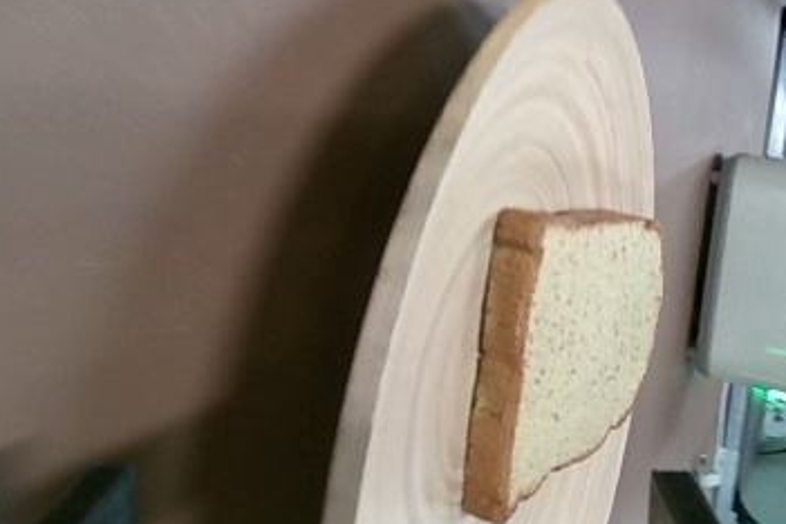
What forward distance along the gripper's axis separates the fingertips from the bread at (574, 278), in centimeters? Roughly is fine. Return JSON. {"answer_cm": 15}
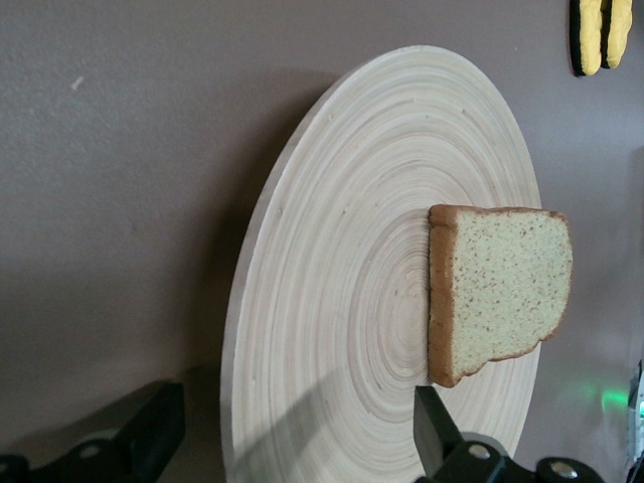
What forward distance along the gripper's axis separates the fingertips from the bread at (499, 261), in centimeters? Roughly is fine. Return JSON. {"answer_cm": 10}
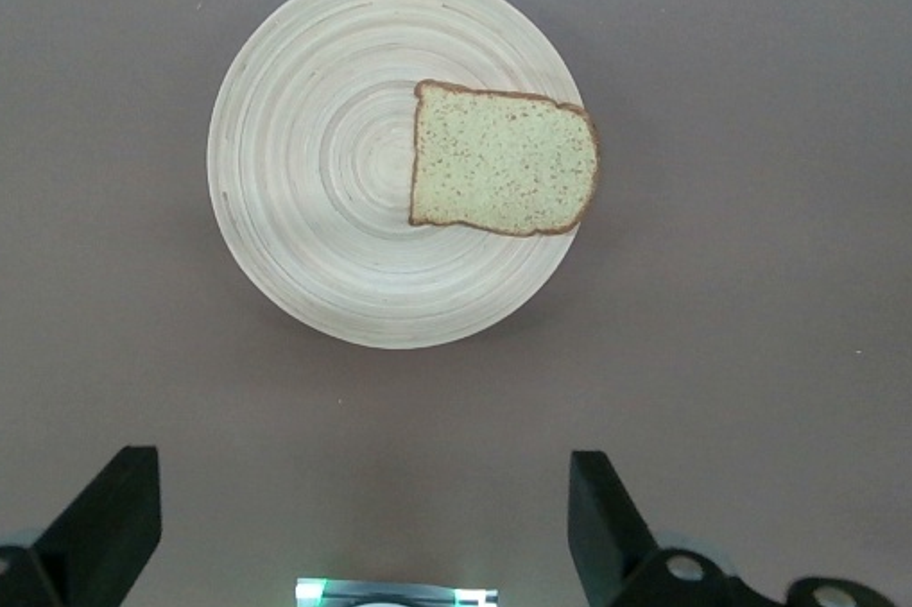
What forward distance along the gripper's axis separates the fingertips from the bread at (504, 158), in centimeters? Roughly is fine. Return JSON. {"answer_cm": 38}
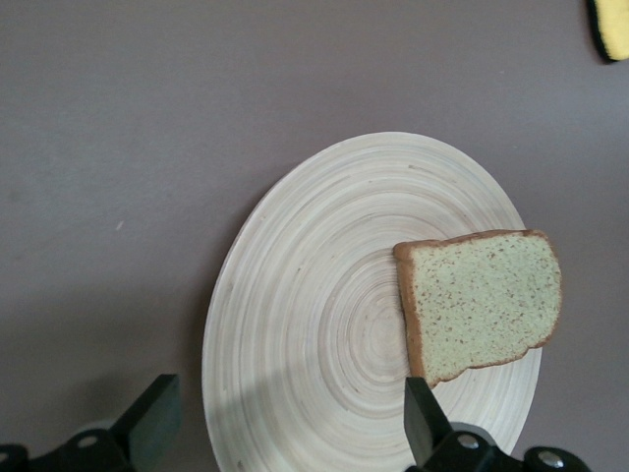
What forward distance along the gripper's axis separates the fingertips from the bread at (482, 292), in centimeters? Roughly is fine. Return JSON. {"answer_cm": 14}
